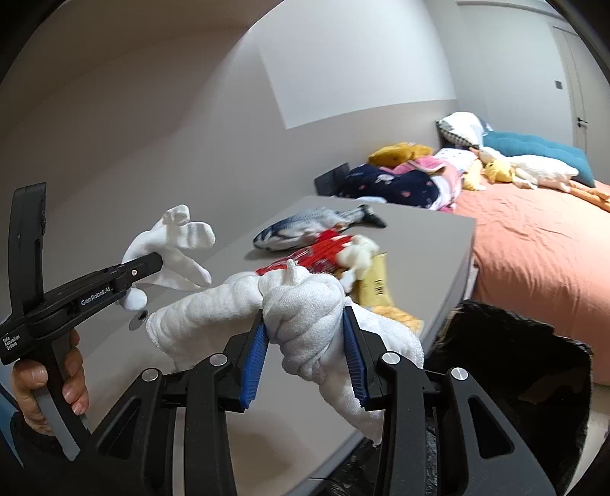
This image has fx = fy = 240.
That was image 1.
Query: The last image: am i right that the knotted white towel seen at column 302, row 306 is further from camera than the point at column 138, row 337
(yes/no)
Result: No
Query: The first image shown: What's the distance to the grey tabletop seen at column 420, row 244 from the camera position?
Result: 36.4 cm
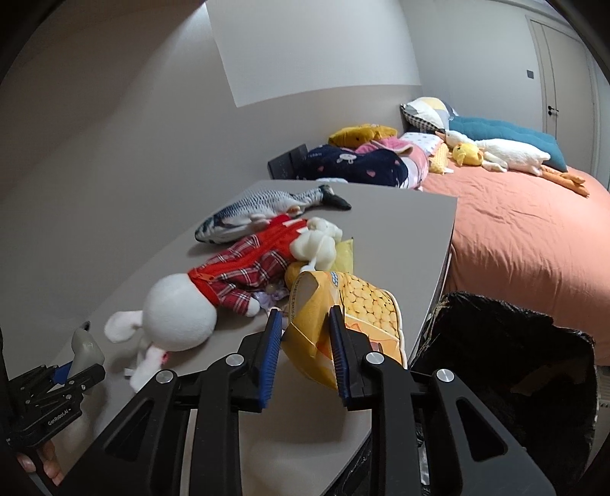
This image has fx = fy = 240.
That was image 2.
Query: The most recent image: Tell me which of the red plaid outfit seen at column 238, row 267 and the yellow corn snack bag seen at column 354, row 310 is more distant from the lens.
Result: The red plaid outfit
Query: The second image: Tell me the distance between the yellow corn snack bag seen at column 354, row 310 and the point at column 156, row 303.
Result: 18.5 cm
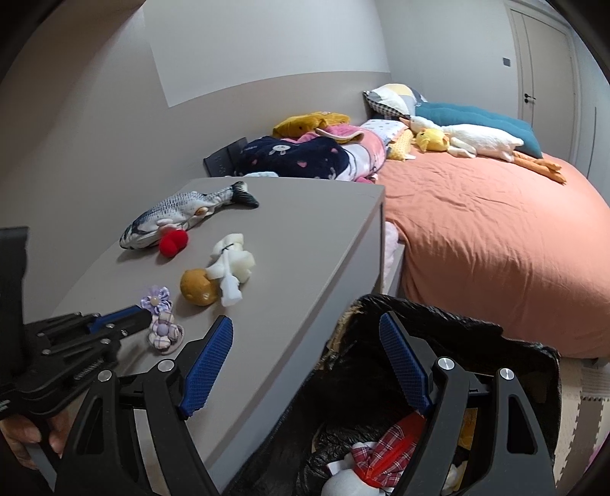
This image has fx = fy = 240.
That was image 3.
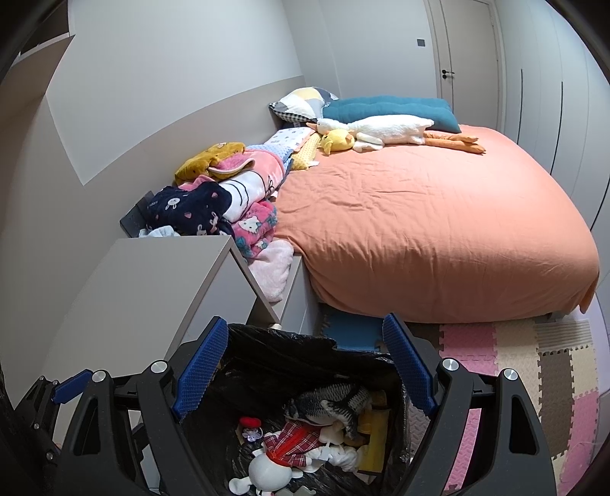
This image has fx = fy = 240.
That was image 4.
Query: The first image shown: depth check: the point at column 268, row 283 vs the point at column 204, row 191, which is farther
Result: The point at column 204, row 191
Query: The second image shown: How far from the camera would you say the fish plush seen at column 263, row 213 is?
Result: 35.8 cm
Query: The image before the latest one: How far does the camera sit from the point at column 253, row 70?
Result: 58.7 cm
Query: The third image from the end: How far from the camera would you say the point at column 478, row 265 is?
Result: 61.8 cm
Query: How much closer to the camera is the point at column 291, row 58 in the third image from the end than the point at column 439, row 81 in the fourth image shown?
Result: 119.7 cm
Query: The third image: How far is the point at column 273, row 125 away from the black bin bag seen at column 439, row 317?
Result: 79.8 cm
